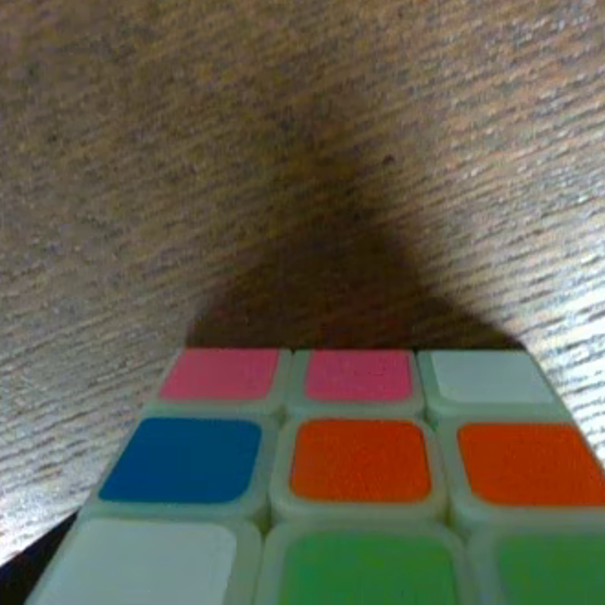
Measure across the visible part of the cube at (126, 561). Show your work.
Actual size ~ 2.0 cm
Edges: (52, 561), (259, 561)
Size in the image = 259 - 52 = 207 px
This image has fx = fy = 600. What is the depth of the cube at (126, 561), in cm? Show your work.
Distance = focal length * actual size / size in the image = 600 * 2.0 / 207 = 5.8 cm
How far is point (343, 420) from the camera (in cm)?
7.4
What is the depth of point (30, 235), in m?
0.089
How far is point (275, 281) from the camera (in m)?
0.091
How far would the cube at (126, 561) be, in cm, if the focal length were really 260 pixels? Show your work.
Distance = focal length * actual size / size in the image = 260 * 2.0 / 207 = 2.5 cm
